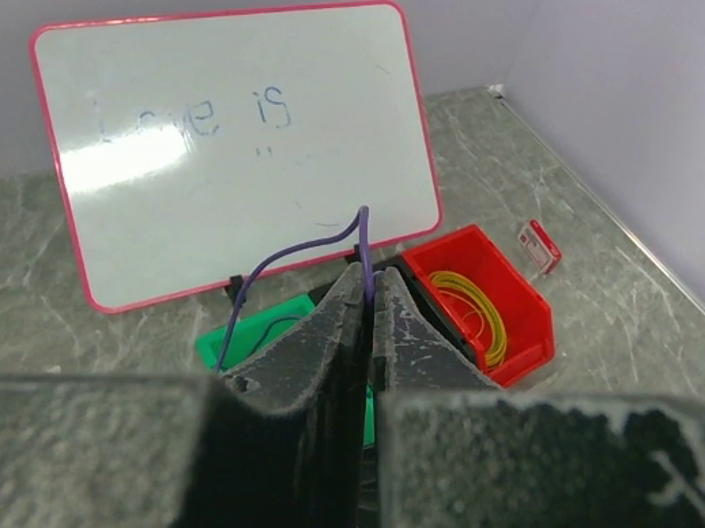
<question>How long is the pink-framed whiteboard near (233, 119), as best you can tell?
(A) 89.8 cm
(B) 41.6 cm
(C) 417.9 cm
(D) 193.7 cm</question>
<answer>(B) 41.6 cm</answer>
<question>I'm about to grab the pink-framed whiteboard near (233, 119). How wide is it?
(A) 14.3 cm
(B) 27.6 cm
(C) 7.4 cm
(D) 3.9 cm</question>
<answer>(B) 27.6 cm</answer>
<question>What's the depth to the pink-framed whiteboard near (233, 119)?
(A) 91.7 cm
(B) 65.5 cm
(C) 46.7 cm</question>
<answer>(B) 65.5 cm</answer>
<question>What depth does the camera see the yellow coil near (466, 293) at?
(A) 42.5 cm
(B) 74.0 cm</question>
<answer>(B) 74.0 cm</answer>
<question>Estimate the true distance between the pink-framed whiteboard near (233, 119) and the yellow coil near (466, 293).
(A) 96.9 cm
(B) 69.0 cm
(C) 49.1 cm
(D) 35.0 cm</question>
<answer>(D) 35.0 cm</answer>
